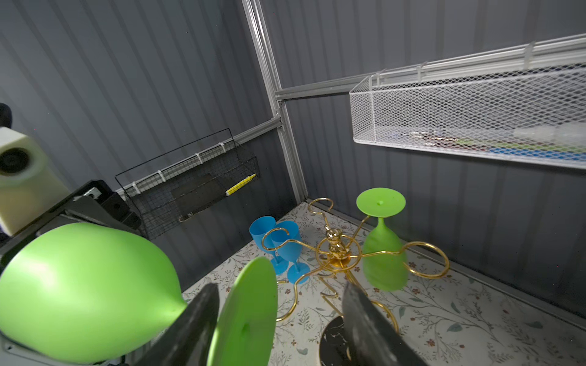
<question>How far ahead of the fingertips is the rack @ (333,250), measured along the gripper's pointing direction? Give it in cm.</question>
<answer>16.1 cm in the pointing direction.</answer>
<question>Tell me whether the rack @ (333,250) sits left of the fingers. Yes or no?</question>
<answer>No</answer>
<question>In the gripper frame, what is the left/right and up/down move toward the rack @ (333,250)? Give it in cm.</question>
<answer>You'd move 7.7 cm right and 13.5 cm down.</answer>
